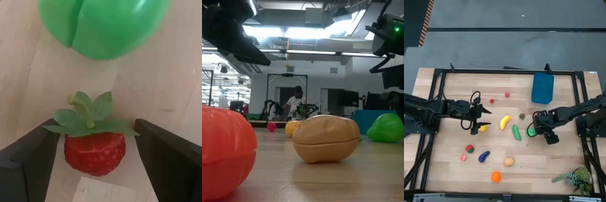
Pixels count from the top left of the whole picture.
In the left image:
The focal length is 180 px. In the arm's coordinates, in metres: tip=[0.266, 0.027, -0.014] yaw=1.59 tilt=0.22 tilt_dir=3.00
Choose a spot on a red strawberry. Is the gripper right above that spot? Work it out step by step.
Red strawberry: pixel (94, 151)
Going straight down, the gripper lands at: (93, 130)
Offset right in the image ≈ -0.002 m
Offset up in the image ≈ -0.004 m
Image right, in the arm's axes = (cos(yaw), sin(yaw)) = (cos(1.59), sin(1.59)) = (-0.019, 1.000)
Image up, in the arm's axes = (-sin(yaw), cos(yaw)) = (-1.000, -0.019)
Move = offset right × image right + offset up × image up = -0.002 × (-0.019, 1.000) + (-0.004) × (-1.000, -0.019) = (0.004, -0.002) m
New position = tip + move = (0.266, 0.027) + (0.004, -0.002) = (0.270, 0.025) m
Length of the move = √(0.004² + (-0.002)²) = 0.004 m
Lined up (within 0.02 m)? 0.004 < 0.02, so yes
